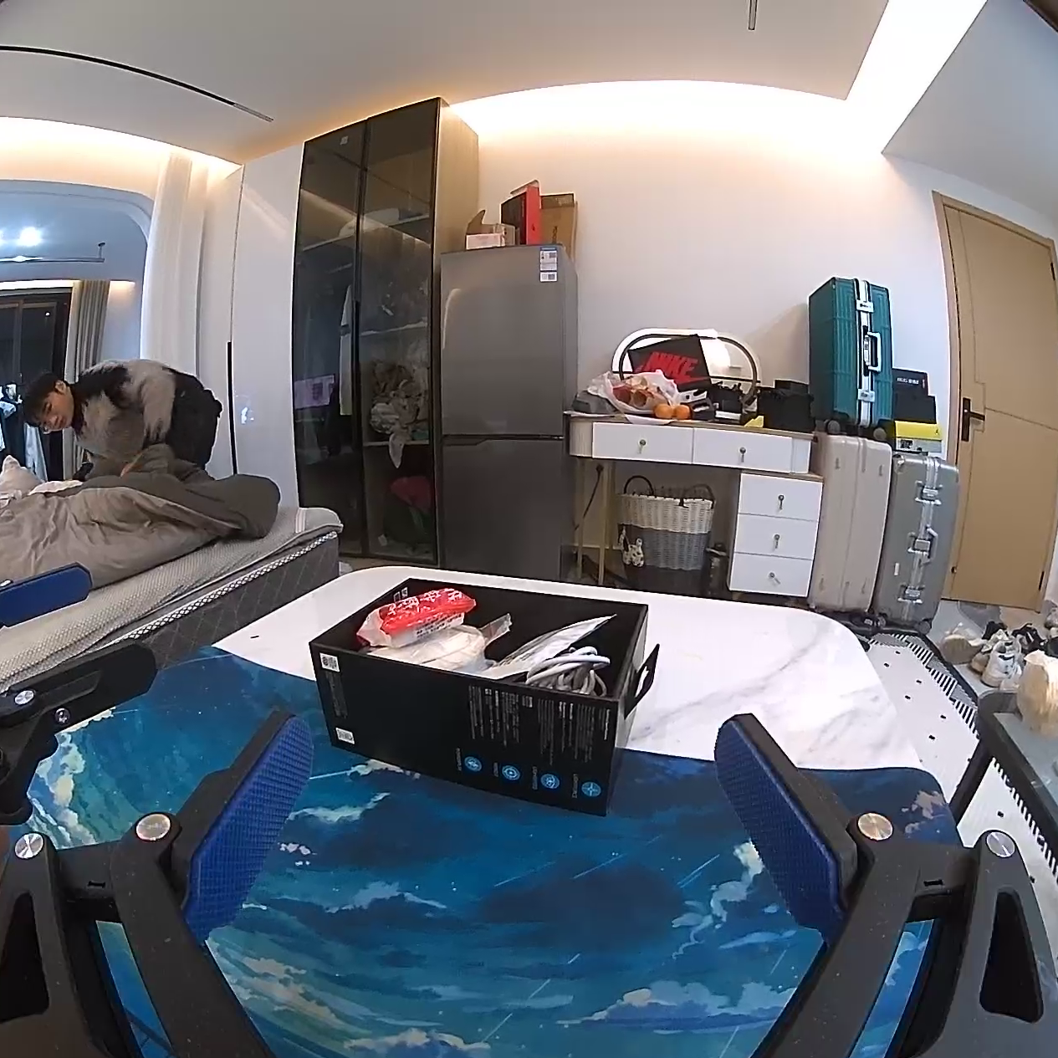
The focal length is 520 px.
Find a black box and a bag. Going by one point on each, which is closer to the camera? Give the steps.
Black box: pixel (520, 741), depth ≈ 27.6 cm
Bag: pixel (664, 534), depth ≈ 234.3 cm
Depths: 27.6 < 234.3
Closer: black box
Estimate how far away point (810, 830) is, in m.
0.064
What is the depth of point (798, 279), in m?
1.887
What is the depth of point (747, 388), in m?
2.027
